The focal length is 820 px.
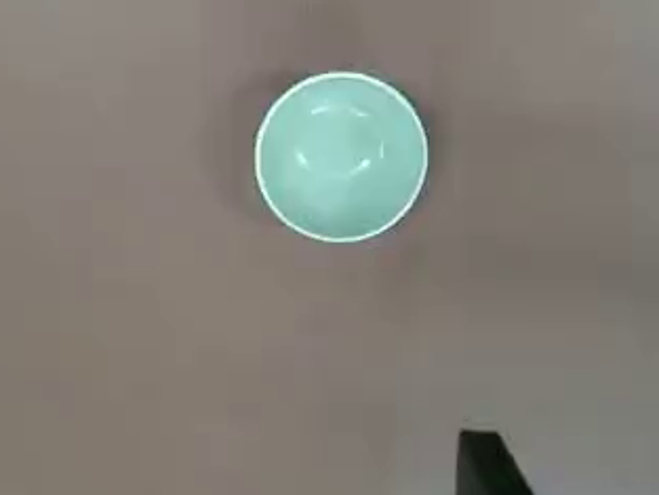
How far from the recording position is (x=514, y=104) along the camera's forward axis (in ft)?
2.049

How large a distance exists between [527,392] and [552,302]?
7.9cm

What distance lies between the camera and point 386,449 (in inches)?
27.34

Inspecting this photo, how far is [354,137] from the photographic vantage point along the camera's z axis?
0.606 metres

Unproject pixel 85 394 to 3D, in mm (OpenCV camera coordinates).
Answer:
(-199, 119, 662)

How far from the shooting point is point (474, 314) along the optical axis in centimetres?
66.8

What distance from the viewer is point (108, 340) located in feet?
2.135

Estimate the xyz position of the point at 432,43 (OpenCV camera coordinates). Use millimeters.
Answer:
(76, -153, 607)

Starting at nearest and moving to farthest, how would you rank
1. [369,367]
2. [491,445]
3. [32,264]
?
[491,445] < [32,264] < [369,367]

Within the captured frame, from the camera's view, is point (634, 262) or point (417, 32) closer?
point (417, 32)

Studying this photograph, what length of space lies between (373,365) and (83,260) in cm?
24.6

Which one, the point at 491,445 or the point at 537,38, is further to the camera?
the point at 537,38

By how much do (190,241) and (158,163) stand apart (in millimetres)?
66

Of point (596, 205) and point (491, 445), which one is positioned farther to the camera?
point (596, 205)

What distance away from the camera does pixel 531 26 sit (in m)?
0.609

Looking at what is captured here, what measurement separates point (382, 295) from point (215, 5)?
0.851ft

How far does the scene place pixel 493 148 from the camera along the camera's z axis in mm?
633

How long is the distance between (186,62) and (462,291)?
0.280 meters

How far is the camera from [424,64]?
611 millimetres

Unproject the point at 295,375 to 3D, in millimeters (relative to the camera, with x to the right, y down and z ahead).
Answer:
(-28, 103, 671)

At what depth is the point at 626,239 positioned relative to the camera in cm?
66.0

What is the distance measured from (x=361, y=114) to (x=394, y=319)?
170 millimetres

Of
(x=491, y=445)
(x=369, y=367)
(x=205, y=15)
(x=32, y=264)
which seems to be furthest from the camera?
(x=369, y=367)
